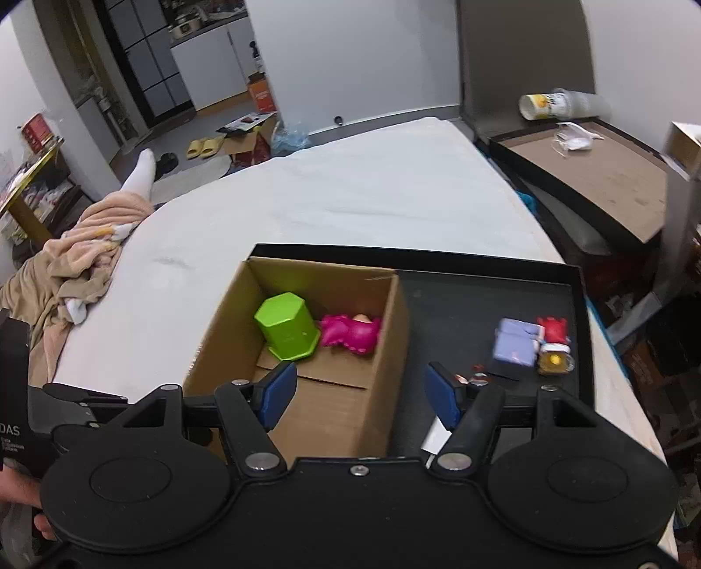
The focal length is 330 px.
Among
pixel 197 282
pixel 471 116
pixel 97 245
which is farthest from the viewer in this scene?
pixel 471 116

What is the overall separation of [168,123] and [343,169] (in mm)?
3016

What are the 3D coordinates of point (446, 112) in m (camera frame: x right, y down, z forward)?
(0.456, -0.949, 1.519)

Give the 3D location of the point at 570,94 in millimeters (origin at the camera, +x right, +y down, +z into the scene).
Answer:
(513, -481, 569)

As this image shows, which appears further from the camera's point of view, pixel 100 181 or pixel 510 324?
pixel 100 181

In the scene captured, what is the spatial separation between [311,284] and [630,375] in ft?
2.524

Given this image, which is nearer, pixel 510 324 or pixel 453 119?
pixel 510 324

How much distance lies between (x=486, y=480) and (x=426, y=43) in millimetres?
1714

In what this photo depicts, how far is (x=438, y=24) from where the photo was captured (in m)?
1.136

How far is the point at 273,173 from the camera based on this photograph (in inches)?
23.97

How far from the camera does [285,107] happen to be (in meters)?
1.388

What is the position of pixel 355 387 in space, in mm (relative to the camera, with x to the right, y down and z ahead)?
(-5, 98, 321)

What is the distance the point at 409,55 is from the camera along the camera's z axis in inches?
49.68

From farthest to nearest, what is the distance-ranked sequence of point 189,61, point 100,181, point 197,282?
point 189,61 > point 100,181 > point 197,282

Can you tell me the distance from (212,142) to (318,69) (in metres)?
0.887

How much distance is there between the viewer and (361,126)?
1.514m

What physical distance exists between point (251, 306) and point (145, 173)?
2.021 ft

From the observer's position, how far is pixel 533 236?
40.3 cm

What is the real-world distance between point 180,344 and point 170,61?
10.562ft

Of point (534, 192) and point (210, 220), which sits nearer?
point (534, 192)

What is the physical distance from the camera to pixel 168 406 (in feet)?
0.240

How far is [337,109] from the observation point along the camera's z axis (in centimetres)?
144.6

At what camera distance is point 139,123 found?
7.954ft
